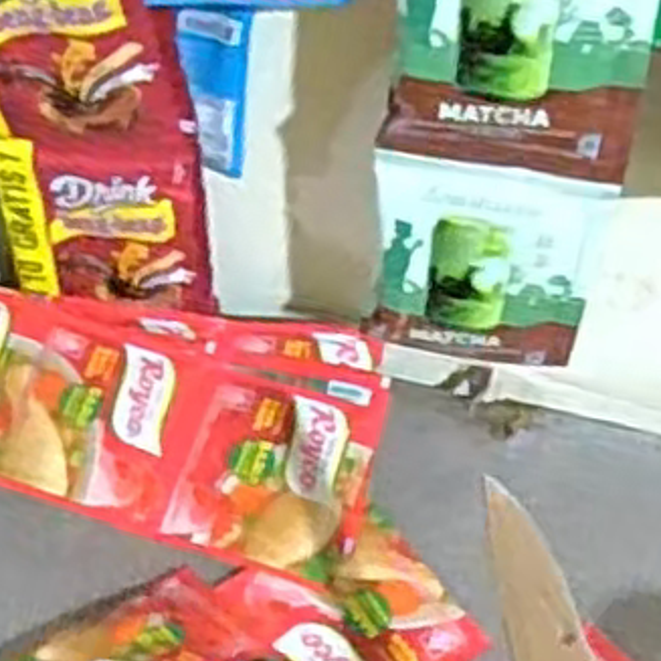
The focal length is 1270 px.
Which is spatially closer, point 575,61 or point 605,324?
point 575,61

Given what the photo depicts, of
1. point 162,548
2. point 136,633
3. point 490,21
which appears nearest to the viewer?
point 490,21

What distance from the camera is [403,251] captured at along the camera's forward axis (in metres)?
0.463

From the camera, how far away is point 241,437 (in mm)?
537

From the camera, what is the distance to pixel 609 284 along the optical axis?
537 millimetres

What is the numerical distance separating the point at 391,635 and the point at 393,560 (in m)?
0.032

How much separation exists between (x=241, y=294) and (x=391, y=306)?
11.8cm

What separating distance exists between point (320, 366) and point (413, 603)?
0.114 m

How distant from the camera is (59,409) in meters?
0.542

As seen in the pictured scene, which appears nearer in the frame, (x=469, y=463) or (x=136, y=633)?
(x=136, y=633)

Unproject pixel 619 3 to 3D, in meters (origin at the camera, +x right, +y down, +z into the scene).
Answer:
(0.086, -0.097, 0.386)

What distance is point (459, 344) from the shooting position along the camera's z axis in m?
0.491

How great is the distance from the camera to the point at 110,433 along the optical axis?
1.768 ft

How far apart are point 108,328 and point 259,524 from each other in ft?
0.380

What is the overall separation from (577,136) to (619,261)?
0.127 metres

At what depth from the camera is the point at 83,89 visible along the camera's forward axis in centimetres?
46.7

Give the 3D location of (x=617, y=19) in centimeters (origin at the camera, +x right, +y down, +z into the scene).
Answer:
(8.6, -9.3, 38.9)

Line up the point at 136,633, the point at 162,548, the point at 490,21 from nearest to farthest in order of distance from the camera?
the point at 490,21
the point at 136,633
the point at 162,548

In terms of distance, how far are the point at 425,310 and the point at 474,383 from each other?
0.417 ft

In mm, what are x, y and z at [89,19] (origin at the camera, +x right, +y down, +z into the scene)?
(-84, -108, 442)

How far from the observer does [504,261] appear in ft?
1.512

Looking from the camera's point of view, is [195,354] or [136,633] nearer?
[136,633]

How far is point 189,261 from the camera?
551mm
